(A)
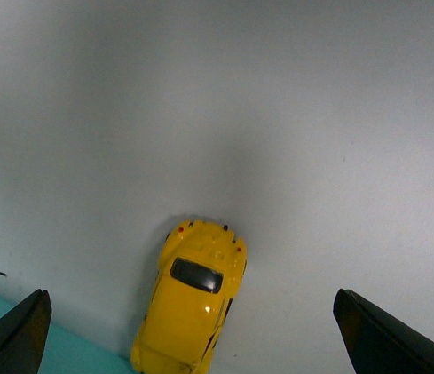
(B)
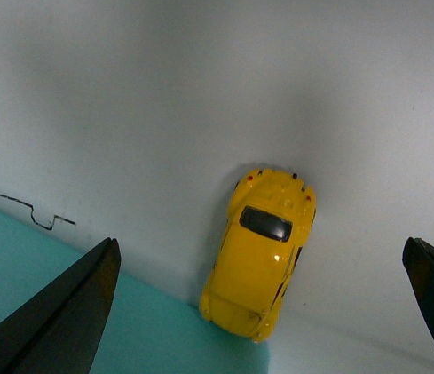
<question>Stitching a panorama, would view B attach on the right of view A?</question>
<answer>no</answer>
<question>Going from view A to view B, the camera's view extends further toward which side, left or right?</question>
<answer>left</answer>
